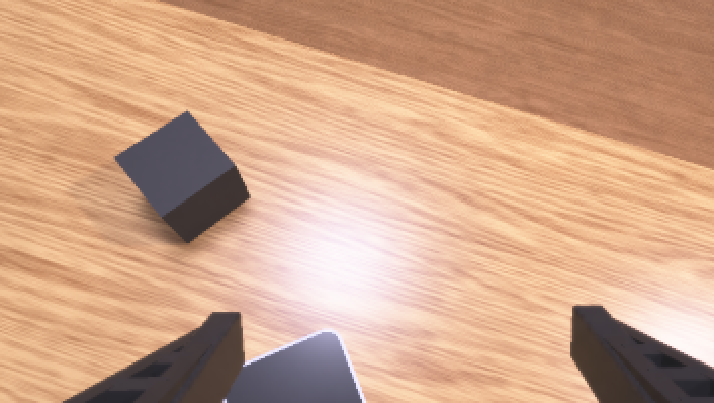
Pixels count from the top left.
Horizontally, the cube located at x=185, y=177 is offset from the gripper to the left.
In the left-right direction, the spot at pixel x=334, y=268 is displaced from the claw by 1.8 inches to the left.
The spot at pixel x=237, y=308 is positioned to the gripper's left.
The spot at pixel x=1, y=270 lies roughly 13.5 inches from the fingertips.
